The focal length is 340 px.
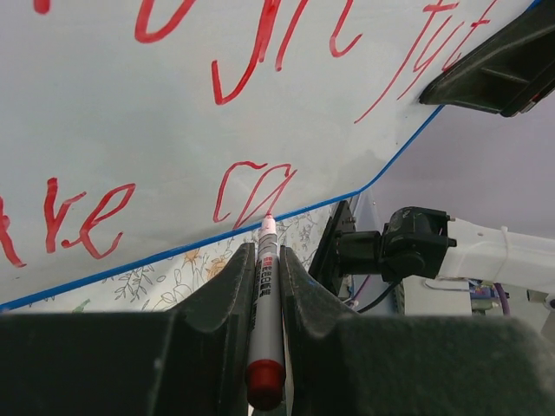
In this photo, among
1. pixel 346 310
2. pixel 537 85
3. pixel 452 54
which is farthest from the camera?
pixel 537 85

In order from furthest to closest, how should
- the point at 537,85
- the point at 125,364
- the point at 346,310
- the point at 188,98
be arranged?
the point at 537,85
the point at 188,98
the point at 346,310
the point at 125,364

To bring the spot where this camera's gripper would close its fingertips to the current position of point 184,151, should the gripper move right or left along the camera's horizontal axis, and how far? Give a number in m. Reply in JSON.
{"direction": "left", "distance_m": 0.028}

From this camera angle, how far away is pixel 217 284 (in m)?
0.10

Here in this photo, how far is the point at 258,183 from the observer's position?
0.17m

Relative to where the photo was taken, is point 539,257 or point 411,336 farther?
point 539,257

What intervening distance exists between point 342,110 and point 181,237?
98 mm

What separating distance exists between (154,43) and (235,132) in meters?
0.05

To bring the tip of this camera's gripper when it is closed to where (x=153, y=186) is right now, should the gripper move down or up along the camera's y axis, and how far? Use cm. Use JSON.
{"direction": "up", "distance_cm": 2.7}

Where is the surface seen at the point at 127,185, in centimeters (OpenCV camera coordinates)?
(-4.9, -0.9, 11.5)

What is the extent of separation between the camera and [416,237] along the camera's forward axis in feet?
1.31

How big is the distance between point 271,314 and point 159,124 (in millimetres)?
65

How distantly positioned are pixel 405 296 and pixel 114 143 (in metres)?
0.83

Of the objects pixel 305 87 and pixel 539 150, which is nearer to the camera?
pixel 305 87

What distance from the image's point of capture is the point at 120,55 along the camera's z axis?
0.08m

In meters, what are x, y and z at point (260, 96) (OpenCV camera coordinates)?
(-0.003, -0.040, 0.118)

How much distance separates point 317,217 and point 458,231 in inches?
6.76

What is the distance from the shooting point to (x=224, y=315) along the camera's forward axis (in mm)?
73

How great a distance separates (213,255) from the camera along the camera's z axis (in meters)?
0.26

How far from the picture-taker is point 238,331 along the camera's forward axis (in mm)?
72

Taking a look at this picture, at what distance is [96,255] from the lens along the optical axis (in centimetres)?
13.8

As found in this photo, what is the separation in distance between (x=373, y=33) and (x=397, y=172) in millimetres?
622

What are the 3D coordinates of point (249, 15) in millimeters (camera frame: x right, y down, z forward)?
(-6, -53, 92)

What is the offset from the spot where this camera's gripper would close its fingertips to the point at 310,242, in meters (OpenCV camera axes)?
(0.052, 0.021, 0.282)

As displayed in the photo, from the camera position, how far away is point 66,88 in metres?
0.08

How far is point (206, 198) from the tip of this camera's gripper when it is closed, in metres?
0.04
